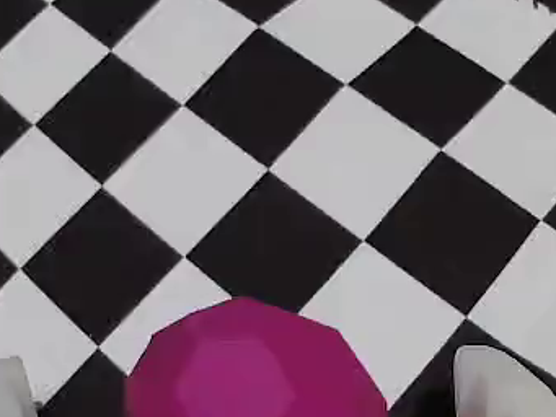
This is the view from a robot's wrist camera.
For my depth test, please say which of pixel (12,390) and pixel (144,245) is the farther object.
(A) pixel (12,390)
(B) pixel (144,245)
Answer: B
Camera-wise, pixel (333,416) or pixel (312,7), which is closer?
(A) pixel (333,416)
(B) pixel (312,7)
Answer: A
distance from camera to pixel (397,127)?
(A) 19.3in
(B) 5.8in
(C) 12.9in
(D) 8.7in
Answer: B
